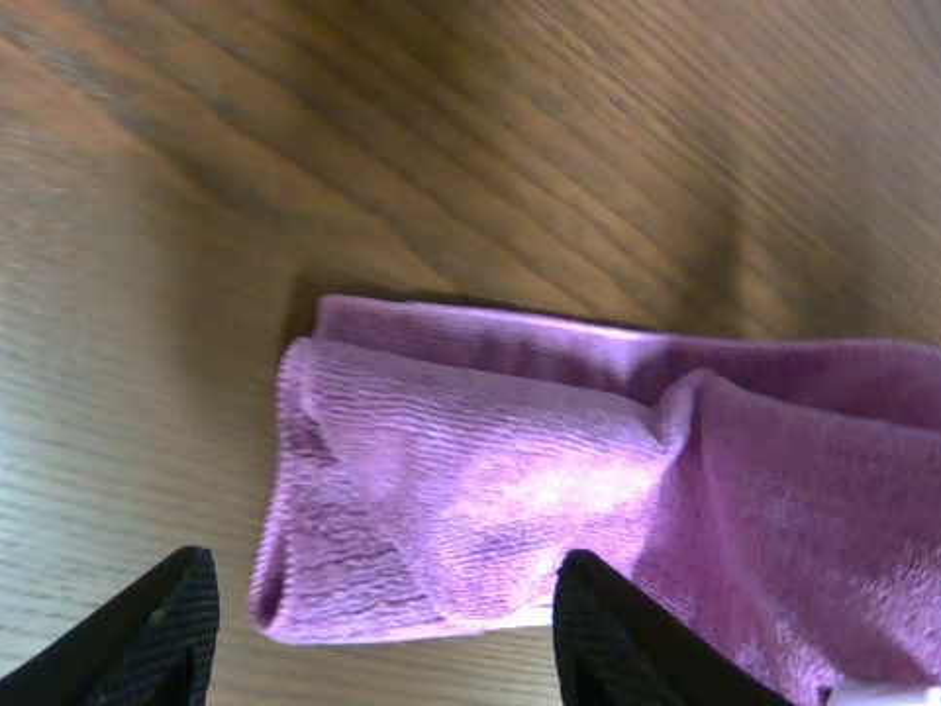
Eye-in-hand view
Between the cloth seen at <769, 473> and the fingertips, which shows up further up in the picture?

the cloth seen at <769, 473>

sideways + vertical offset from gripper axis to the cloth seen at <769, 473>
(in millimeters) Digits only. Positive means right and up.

115, -41

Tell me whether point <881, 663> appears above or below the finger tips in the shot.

below

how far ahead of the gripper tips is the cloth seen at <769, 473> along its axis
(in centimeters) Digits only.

8.1

